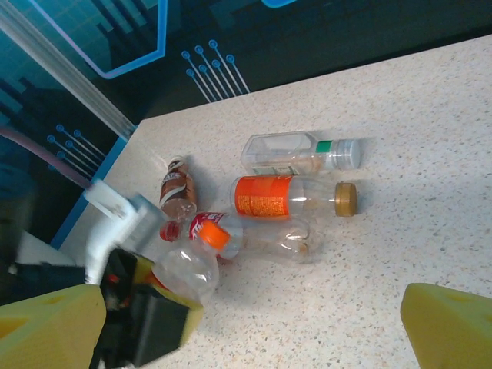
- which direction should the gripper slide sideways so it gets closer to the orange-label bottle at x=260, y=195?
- Right.
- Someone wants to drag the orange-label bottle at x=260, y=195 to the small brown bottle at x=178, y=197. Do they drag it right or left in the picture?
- Left.
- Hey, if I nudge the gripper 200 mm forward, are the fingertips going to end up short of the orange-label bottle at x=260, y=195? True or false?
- True.
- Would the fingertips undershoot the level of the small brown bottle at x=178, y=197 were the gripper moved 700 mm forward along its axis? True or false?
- False.
